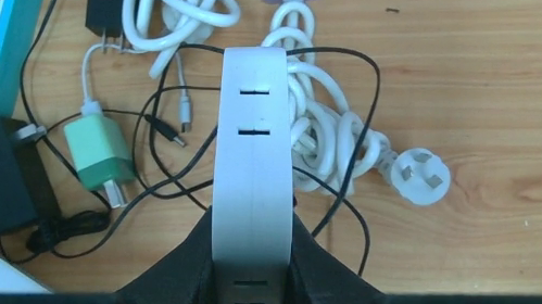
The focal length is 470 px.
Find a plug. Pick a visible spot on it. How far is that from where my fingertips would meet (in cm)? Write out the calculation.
Where the fingertips would meet: pixel (253, 212), depth ~ 14.9 cm
Plug: pixel (99, 149), depth ~ 29.6 cm
Forward = object depth - fingertip depth = 29.6 - 14.9 = 14.7 cm
Right of the fingertips ~ -9.8 cm
Down from the fingertips ~ -2.1 cm
Straight-line distance = sqrt(forward**2 + right**2 + down**2) = sqrt(14.7**2 + (-9.8)**2 + (-2.1)**2) = 17.8 cm
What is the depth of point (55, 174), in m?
0.339
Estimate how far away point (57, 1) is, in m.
0.348
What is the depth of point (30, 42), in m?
0.346
